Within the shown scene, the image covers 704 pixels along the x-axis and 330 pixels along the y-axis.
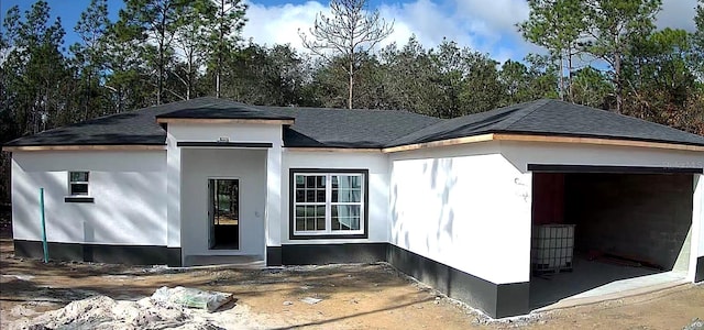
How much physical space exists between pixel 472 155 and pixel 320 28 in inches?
764

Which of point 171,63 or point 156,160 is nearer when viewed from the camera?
point 156,160

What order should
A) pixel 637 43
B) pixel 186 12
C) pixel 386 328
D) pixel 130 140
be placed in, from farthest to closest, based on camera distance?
pixel 186 12, pixel 637 43, pixel 130 140, pixel 386 328

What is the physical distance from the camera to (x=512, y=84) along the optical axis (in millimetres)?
25781

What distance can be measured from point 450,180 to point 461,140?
120 cm

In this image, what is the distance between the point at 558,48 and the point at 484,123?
50.7ft

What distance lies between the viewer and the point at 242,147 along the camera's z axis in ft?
36.2

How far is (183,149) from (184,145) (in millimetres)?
586

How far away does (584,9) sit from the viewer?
68.6 feet

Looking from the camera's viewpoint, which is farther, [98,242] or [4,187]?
[4,187]

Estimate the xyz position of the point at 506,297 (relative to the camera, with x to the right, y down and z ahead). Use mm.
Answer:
(2271, 1948, 7465)

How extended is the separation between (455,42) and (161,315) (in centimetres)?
2351

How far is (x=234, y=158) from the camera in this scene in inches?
501

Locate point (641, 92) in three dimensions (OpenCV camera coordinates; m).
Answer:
(11.42, -2.84, 20.02)

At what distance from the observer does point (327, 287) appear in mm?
9539

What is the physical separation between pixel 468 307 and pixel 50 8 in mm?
25004

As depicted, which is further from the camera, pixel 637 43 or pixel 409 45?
pixel 409 45

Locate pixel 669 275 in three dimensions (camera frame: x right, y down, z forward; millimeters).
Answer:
(6380, 2222, 10211)

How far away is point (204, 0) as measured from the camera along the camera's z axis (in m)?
25.3

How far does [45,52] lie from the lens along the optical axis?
23953 mm

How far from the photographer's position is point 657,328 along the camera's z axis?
693cm

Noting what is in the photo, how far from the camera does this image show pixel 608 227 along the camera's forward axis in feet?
41.1

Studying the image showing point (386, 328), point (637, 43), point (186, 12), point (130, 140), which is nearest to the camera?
point (386, 328)
